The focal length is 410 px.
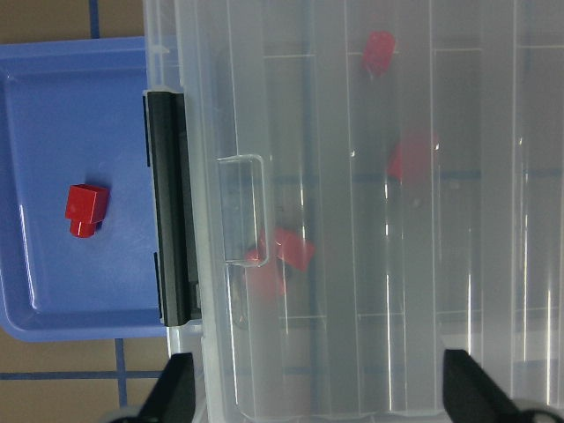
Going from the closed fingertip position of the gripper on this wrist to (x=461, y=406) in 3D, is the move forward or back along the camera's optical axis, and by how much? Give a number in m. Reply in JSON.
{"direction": "back", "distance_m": 0.030}

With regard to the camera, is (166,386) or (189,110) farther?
(189,110)

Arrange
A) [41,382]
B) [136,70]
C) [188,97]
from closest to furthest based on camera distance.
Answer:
[188,97] → [136,70] → [41,382]

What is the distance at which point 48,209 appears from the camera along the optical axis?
483 millimetres

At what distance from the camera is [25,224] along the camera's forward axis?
0.485 m

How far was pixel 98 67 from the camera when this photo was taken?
0.456 m

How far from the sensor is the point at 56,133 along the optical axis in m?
0.471

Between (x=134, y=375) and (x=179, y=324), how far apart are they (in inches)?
9.87

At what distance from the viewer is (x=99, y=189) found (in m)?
0.468

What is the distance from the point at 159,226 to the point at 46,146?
0.850 feet

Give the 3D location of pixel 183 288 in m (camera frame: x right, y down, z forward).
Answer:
(-0.080, 0.061, 0.318)

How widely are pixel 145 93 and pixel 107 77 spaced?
19.8cm

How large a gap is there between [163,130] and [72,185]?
0.208 metres

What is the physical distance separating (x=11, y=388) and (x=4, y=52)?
0.405m

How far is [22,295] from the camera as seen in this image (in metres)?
0.490

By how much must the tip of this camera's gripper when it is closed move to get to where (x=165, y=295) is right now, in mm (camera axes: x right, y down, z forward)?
(-105, 7, 154)

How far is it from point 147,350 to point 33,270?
0.168 m

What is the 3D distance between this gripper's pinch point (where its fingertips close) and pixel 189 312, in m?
0.187

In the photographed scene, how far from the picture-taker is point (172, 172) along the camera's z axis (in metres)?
0.309

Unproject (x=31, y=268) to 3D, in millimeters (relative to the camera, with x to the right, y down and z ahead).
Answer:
(-308, 70, 492)

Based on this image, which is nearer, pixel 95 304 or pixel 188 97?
pixel 188 97

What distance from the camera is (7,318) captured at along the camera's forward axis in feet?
1.559

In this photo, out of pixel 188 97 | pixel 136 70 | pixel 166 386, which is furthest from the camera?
pixel 136 70

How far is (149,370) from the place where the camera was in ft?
1.665

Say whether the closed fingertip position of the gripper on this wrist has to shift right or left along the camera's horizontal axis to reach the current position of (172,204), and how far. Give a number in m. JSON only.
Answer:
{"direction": "left", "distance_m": 0.098}

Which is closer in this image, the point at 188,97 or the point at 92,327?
the point at 188,97

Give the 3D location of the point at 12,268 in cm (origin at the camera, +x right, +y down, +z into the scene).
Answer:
(-32.3, 6.8, 48.1)
